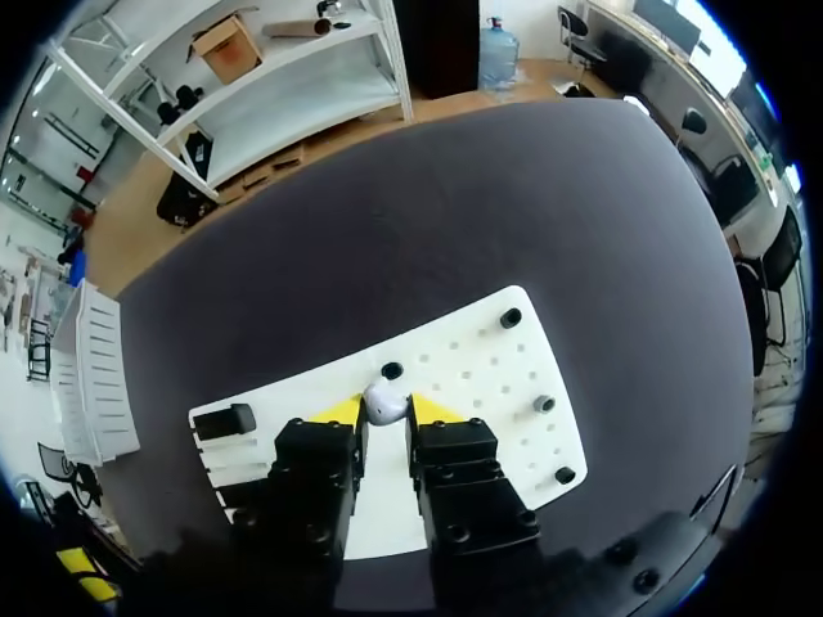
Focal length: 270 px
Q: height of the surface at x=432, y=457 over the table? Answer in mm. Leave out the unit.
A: 96
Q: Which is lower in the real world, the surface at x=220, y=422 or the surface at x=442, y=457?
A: surface at x=220, y=422
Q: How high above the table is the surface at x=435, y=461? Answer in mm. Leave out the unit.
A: 96
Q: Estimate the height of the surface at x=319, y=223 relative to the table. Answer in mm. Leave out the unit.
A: 0
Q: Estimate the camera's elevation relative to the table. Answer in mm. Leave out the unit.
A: 179
